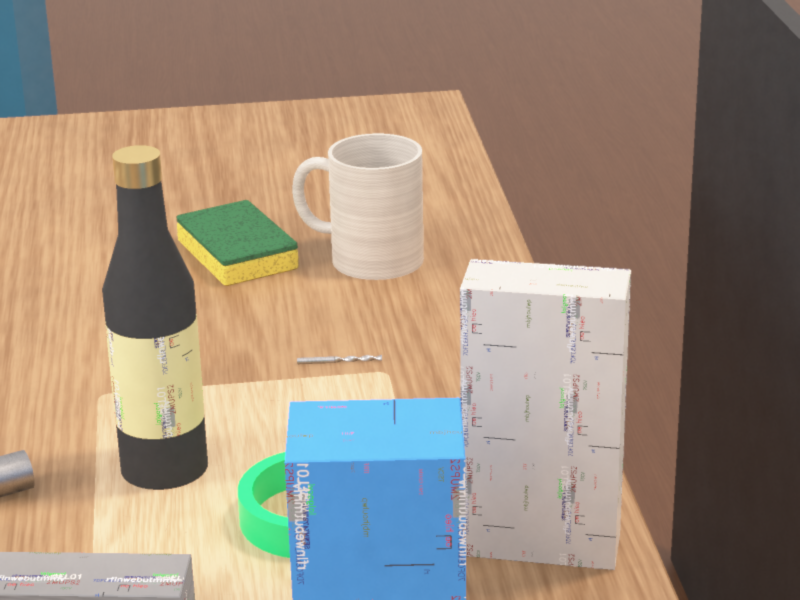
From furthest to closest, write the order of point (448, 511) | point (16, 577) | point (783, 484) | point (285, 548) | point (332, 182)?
1. point (783, 484)
2. point (332, 182)
3. point (285, 548)
4. point (16, 577)
5. point (448, 511)

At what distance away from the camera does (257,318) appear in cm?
146.7

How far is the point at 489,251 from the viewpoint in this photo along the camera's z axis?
1569 millimetres

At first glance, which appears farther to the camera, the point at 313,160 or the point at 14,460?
the point at 313,160

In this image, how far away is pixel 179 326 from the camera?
1.20 metres

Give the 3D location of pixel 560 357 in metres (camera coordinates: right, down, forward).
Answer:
(0.095, 0.034, 1.093)

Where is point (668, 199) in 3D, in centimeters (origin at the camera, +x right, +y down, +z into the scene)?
(46.1, -17.3, 318.3)

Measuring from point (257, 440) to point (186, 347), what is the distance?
0.12 metres

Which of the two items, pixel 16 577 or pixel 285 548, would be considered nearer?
pixel 16 577

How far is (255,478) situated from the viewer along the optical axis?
121.2 centimetres

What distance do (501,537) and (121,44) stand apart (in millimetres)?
2966

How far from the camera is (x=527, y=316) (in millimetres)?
1084

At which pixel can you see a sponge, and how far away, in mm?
[237, 242], 1536 mm

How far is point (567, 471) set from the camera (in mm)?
1127

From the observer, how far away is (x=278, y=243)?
1.53 metres

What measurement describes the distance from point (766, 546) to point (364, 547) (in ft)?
3.04

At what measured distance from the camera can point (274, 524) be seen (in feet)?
3.82

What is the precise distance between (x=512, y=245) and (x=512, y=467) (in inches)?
18.51
